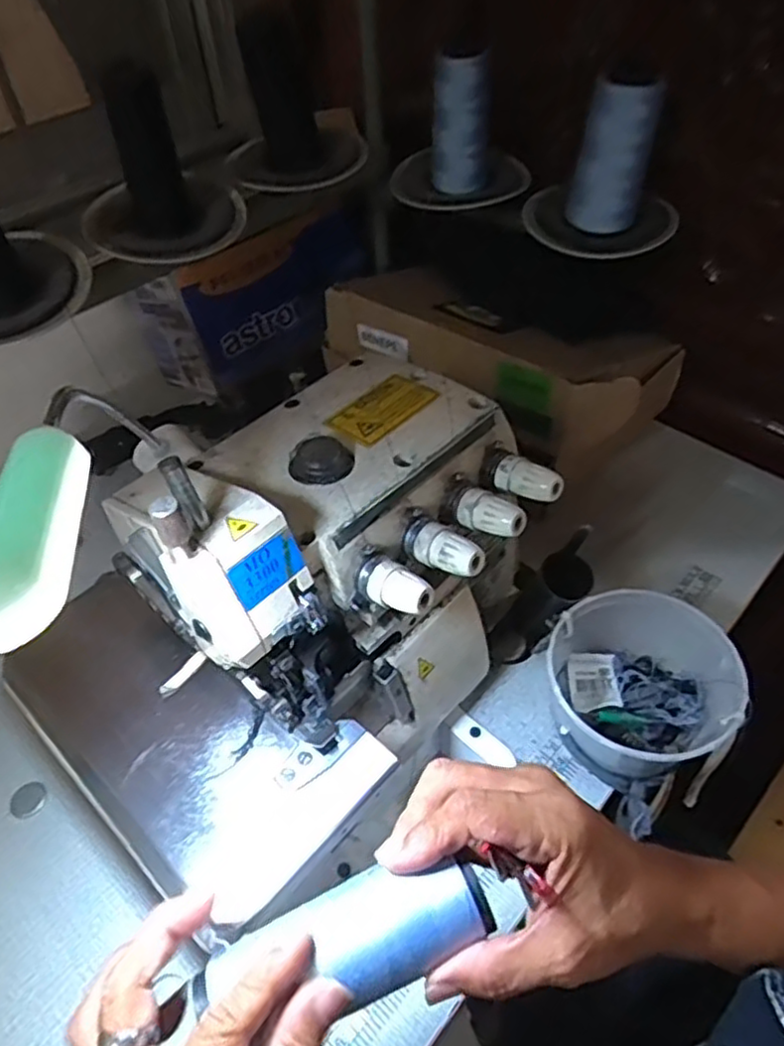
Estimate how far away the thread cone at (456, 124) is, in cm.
56.1
